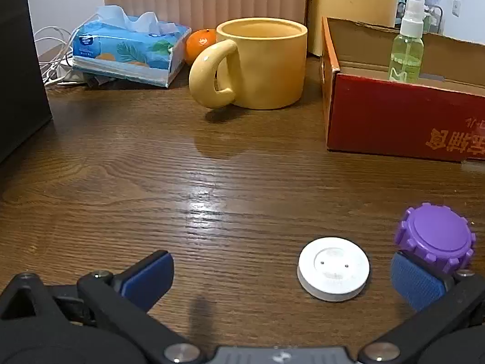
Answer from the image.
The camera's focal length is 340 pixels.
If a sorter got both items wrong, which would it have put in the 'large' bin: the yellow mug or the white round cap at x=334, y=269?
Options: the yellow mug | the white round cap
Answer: the white round cap
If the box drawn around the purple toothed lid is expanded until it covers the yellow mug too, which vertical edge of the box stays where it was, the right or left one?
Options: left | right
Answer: right
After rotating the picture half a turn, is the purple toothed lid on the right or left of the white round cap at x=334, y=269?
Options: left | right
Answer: left
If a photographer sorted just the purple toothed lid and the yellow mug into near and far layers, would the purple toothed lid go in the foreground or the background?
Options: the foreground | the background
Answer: the foreground
